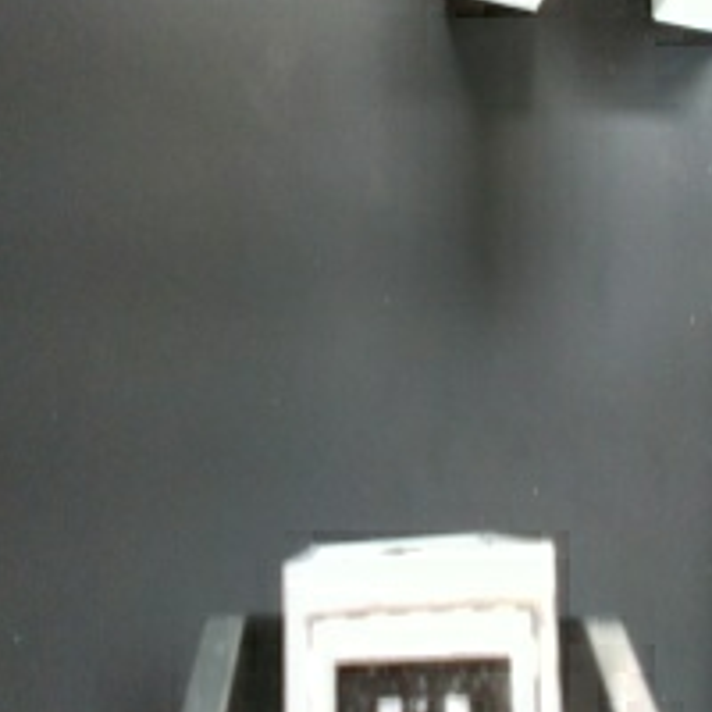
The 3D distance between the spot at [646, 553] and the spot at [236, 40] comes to 5.7 in.
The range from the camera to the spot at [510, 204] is 6.7 in.
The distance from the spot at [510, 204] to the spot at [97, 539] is 5.0 in.
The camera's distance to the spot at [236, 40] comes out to 6.6 in.
